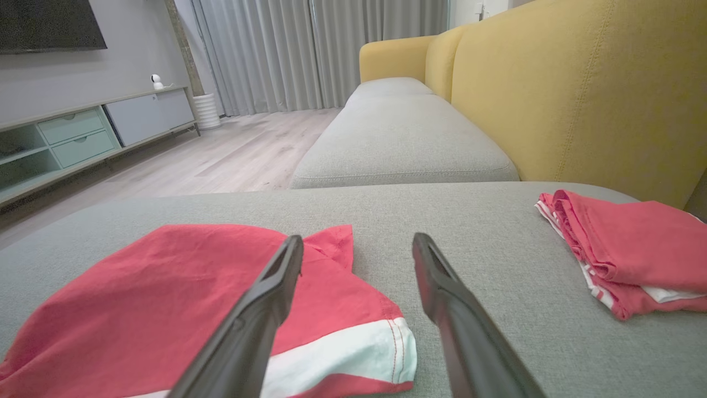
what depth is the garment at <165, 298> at 8.5 inches
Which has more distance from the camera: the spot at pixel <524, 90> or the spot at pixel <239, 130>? the spot at pixel <239, 130>
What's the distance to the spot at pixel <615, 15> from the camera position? 16.0 inches
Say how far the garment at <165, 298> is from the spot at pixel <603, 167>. 27.6 inches
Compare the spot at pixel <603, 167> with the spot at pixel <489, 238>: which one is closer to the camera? the spot at pixel <489, 238>
